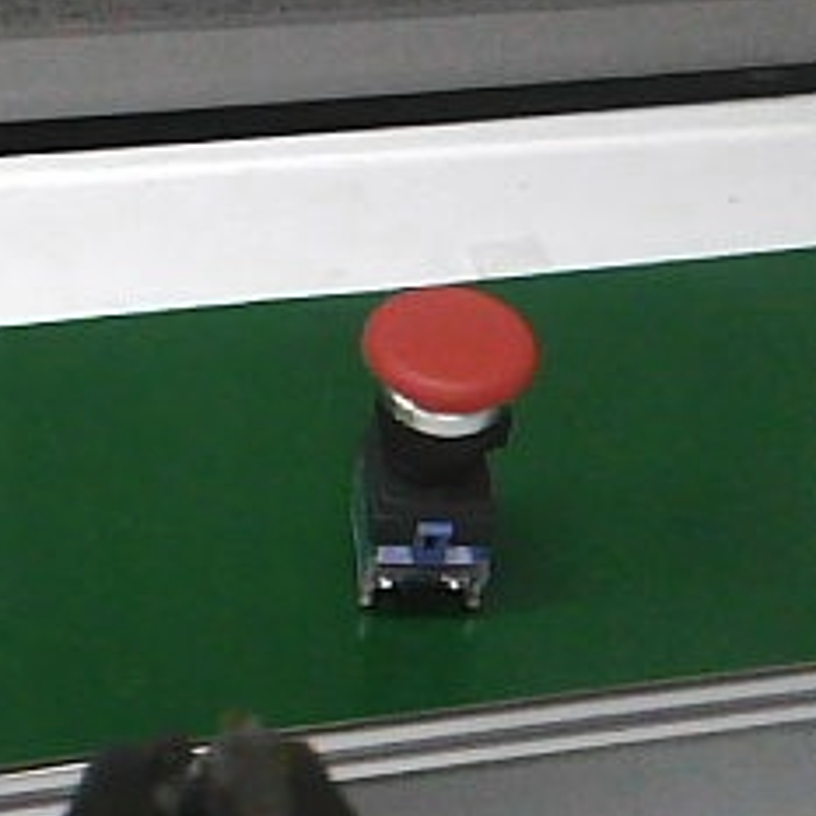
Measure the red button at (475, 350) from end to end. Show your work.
True size: about 3.8 cm
Edge pixels: (362, 350), (537, 350)
Size in the image = 537 - 362 = 175 px
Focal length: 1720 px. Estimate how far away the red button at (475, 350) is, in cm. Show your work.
Distance from the camera = focal length * true size / size in the image = 1720 * 3.8 / 175 = 37.3 cm
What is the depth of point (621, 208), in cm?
64.8
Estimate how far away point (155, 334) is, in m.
0.489
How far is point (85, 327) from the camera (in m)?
0.490
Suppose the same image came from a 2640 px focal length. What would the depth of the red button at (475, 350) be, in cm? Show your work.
Distance from the camera = focal length * true size / size in the image = 2640 * 3.8 / 175 = 57.3 cm
